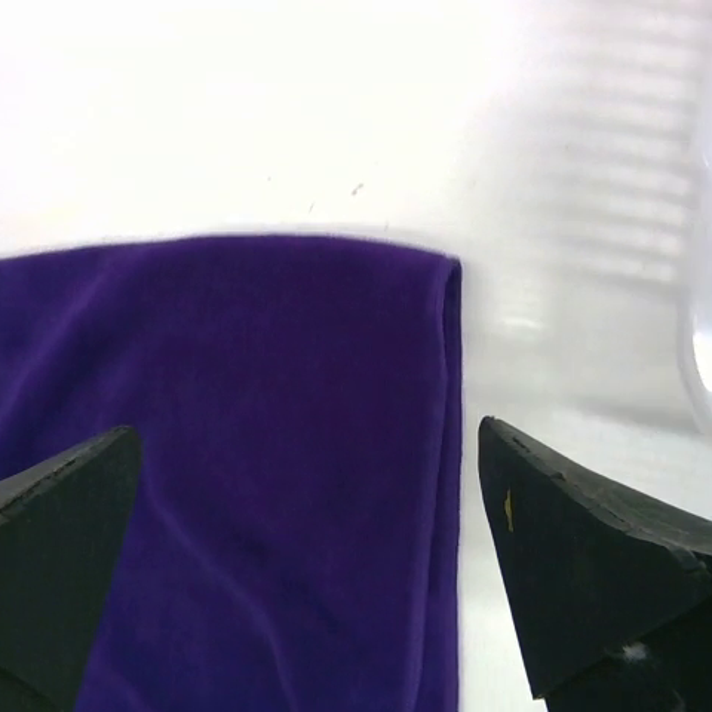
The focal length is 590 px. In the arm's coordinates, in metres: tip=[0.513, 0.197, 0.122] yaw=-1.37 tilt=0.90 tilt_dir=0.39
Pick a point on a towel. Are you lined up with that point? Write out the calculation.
Towel: pixel (281, 367)
Spot straight below the gripper: (365, 409)
Offset right in the image ≈ -0.034 m
Offset up in the image ≈ 0.016 m
Image right, in the arm's axes = (cos(yaw), sin(yaw)) = (cos(-1.37), sin(-1.37)) = (0.199, -0.980)
Image up, in the arm's axes = (-sin(yaw), cos(yaw)) = (0.980, 0.199)
Move = offset right × image right + offset up × image up = -0.034 × (0.199, -0.980) + 0.016 × (0.980, 0.199) = (0.009, 0.037) m
Target = tip + move = (0.513, 0.197) + (0.009, 0.037) = (0.522, 0.234) m
Distance to move = √(0.009² + 0.037²) = 0.038 m
Lined up (within 0.02 m)? 0.038 ≥ 0.02, so no
